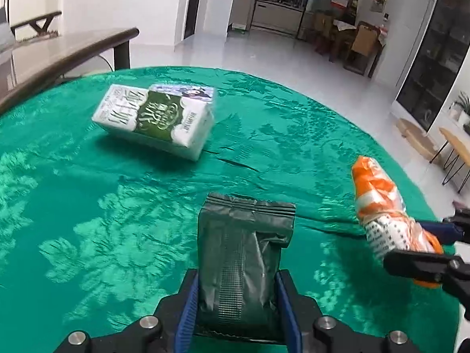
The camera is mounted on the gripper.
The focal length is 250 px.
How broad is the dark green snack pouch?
Maybe 3.8 cm.

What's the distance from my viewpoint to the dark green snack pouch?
Roughly 11.2 cm.

